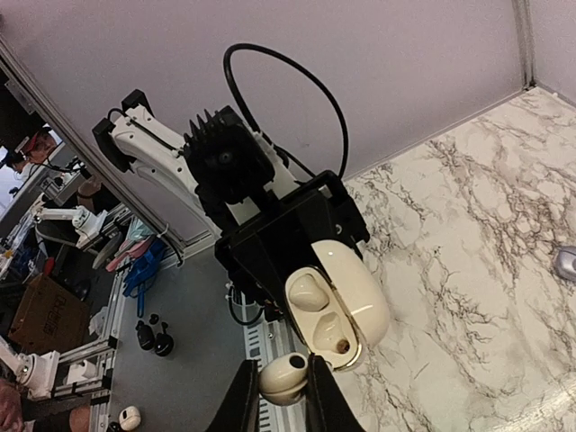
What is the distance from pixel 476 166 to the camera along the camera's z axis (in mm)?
496

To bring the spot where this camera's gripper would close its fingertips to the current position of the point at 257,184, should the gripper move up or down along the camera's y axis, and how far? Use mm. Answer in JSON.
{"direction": "up", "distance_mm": 69}

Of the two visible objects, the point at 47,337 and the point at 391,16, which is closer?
the point at 391,16

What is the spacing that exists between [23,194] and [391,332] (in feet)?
2.85

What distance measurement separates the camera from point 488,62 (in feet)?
1.85

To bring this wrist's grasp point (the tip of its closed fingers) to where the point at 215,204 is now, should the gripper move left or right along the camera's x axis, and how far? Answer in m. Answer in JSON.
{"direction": "left", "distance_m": 0.069}

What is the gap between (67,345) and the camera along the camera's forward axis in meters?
1.92

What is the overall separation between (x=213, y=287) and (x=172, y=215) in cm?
21.8

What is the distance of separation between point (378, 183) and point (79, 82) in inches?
24.65

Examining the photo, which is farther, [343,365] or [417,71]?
[417,71]

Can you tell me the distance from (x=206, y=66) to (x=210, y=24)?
0.258ft

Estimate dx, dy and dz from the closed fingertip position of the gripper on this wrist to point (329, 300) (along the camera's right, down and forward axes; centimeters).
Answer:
(2.0, -1.4, 3.7)

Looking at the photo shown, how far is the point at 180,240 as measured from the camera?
2.505ft

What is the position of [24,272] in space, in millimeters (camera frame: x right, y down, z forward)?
(-2326, 528, 2123)

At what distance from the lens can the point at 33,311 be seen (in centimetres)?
179.7

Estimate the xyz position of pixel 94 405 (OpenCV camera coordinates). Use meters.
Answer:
(-0.432, 0.445, 0.538)

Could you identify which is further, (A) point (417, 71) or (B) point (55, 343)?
(B) point (55, 343)

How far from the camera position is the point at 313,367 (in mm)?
83

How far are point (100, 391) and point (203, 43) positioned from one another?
77.0 cm

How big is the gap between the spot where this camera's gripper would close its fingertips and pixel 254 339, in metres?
0.43

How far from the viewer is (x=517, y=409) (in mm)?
236

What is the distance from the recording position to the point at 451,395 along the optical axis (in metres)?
0.29

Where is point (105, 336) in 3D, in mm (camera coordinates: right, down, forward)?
(-460, 321, 686)

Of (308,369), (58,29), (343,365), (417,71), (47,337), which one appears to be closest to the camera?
(308,369)

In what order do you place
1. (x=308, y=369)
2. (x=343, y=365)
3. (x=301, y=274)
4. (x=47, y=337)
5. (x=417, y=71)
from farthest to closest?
(x=47, y=337), (x=417, y=71), (x=301, y=274), (x=343, y=365), (x=308, y=369)

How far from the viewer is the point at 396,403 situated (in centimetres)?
32.1

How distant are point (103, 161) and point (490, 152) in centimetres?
79.7
